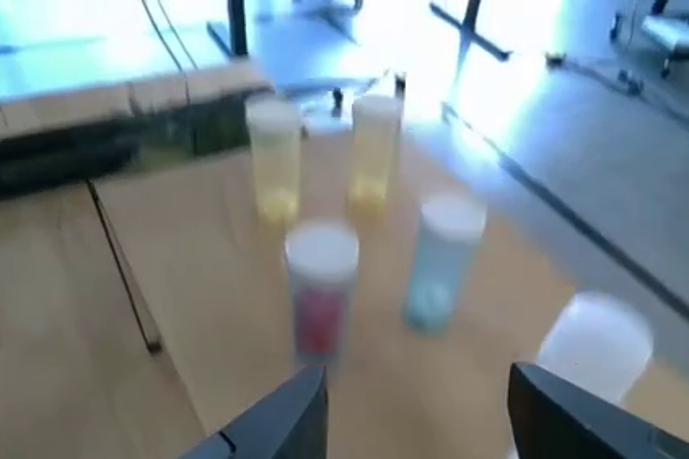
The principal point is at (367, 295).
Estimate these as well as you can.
How is the pale yellow bottle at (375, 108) positioned relative to the gripper's fingertips? Answer with x, y, z in millimeters, where the camera axes are x right, y down, z forward. Answer: [-12, -109, 146]
